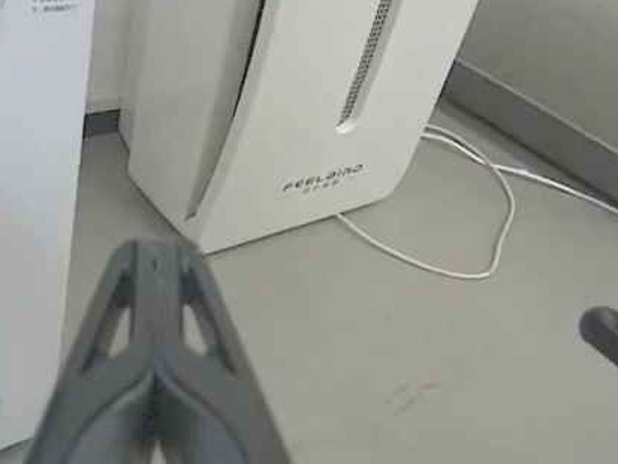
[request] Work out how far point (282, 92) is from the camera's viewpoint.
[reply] I'd estimate 0.837 m.
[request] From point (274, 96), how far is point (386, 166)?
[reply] ~0.266 m
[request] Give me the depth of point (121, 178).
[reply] Estimated at 1.066 m.
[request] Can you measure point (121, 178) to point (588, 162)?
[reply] 0.769 m
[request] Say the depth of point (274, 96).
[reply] I'd estimate 0.834 m.
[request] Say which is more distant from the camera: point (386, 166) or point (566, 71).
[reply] The more distant is point (566, 71).
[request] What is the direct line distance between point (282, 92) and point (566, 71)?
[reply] Roughly 0.624 m.
